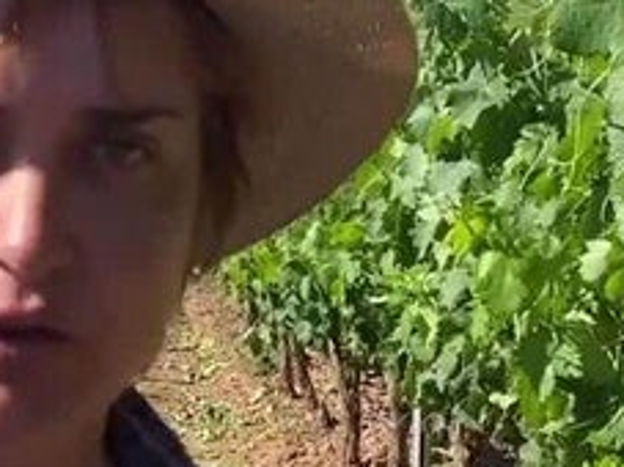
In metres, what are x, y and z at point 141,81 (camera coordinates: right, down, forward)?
(-0.12, -0.11, 1.33)

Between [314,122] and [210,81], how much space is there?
30cm

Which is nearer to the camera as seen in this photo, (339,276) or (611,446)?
(611,446)

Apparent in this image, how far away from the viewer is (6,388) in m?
1.26

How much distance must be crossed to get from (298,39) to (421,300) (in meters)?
5.58

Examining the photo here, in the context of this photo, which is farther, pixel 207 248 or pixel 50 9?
pixel 207 248

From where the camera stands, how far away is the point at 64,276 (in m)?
1.26

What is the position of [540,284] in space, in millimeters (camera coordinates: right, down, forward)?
(546, 123, 4397)

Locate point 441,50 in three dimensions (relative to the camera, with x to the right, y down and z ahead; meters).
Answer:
(0.48, -0.68, 6.90)

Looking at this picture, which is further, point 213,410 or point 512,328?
point 213,410

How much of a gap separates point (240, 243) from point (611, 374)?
8.16 ft

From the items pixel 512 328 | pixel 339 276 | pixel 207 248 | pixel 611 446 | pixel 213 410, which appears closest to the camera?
pixel 207 248

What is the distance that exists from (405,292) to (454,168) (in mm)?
1349

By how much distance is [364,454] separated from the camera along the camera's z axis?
11.7m

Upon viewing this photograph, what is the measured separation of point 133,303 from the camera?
51.8 inches

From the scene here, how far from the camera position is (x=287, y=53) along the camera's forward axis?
1705 millimetres

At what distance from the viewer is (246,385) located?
15.7 metres

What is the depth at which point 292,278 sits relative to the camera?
11.8m

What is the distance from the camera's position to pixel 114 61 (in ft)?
4.33

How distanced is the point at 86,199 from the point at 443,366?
557cm

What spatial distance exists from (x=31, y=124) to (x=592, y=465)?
3.32 m

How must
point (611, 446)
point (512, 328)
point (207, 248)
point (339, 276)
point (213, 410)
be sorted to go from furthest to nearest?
point (213, 410), point (339, 276), point (512, 328), point (611, 446), point (207, 248)

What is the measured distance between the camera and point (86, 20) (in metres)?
1.33
